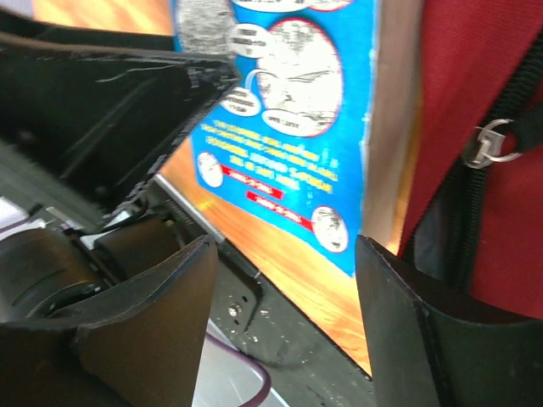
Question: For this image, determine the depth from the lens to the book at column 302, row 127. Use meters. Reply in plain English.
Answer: From where the picture was taken, the book at column 302, row 127 is about 0.156 m away.

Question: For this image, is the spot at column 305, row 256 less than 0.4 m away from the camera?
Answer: Yep.

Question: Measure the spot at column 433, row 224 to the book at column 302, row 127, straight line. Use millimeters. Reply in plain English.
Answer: The straight-line distance between the spot at column 433, row 224 and the book at column 302, row 127 is 72 mm.

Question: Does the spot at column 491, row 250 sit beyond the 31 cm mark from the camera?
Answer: Nope.

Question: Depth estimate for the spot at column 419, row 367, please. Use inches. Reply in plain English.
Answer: Relative to the camera, the spot at column 419, row 367 sits at a depth of 2.9 in.

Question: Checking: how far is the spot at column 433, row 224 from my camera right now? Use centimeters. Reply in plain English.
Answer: The spot at column 433, row 224 is at a depth of 15.8 cm.

